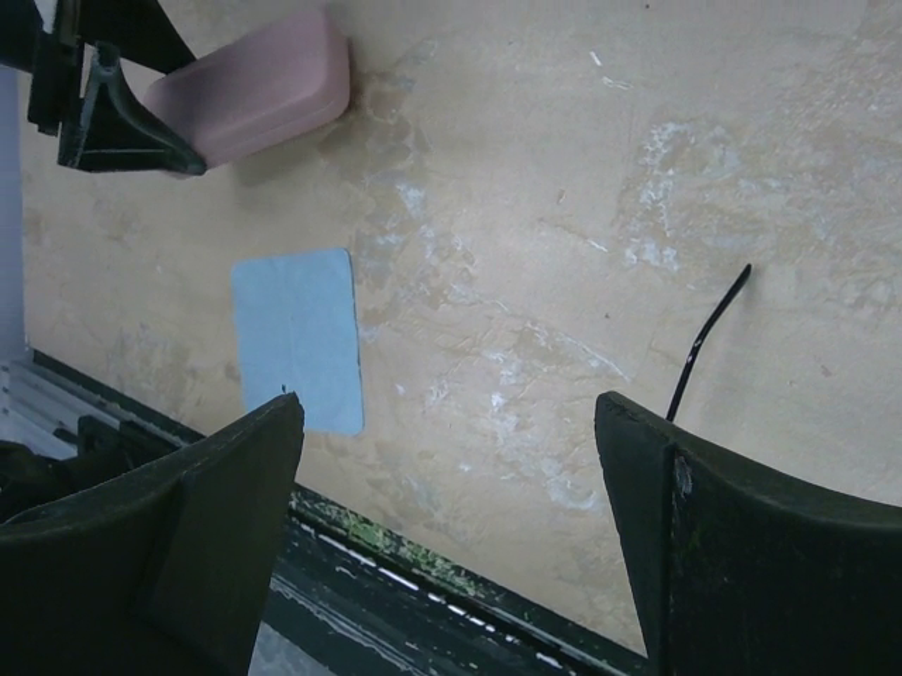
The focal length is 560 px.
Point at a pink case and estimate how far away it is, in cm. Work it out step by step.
Position in the image: (276, 83)
Opposite edges: (231, 44), (280, 141)
Span in the image = √((280 − 231)² + (141 − 44)²) = 109 px
True span ≈ 7.0 cm
Distance from the camera = focal length × true span ÷ span in the image = 560 × 7.0 ÷ 109 = 36.0 cm
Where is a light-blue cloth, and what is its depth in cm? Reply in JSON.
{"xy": [296, 323], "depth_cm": 43.4}
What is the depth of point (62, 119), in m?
0.325
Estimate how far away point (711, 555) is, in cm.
8.5
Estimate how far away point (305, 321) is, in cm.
42.9
